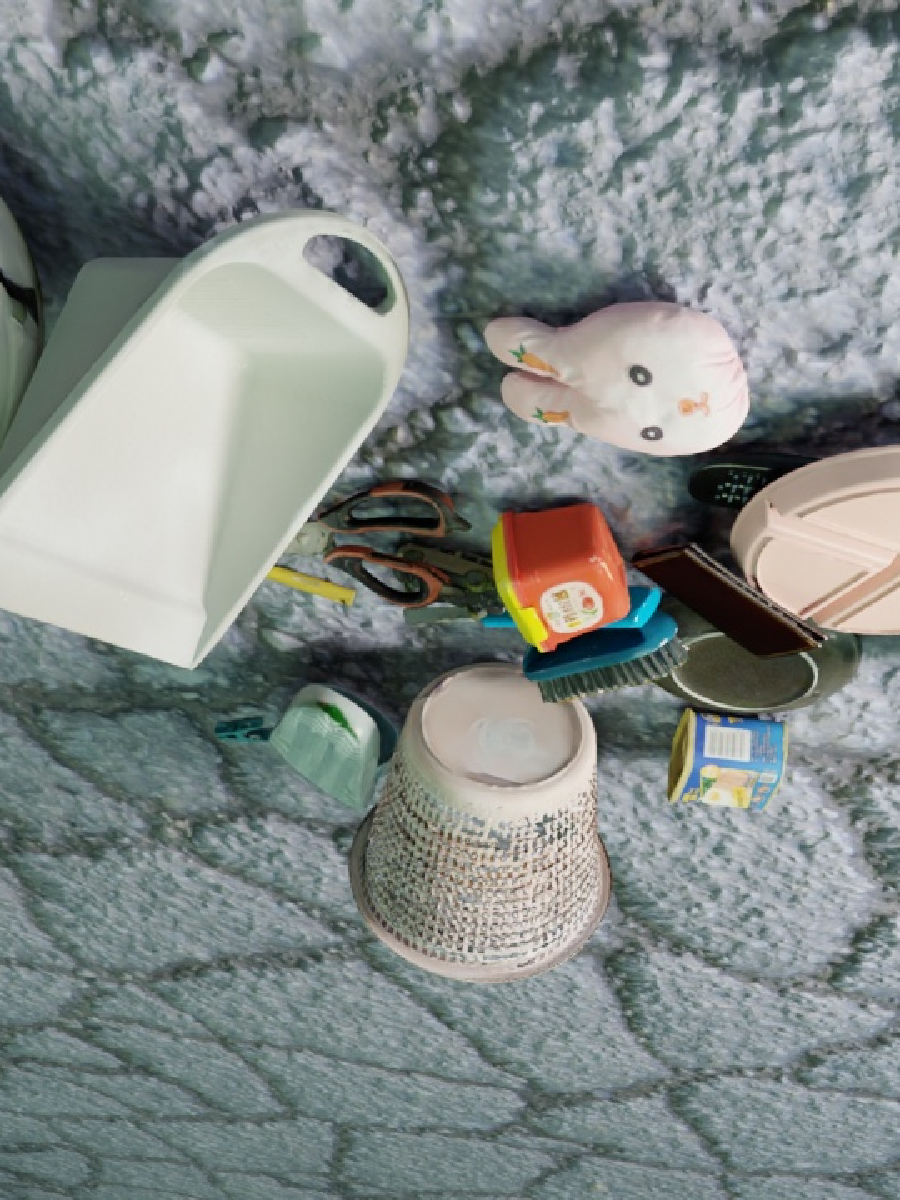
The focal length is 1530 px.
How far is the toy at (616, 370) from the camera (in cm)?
92.3
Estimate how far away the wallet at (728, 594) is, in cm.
107.0
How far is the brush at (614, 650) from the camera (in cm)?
115.7
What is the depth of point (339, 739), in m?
1.257
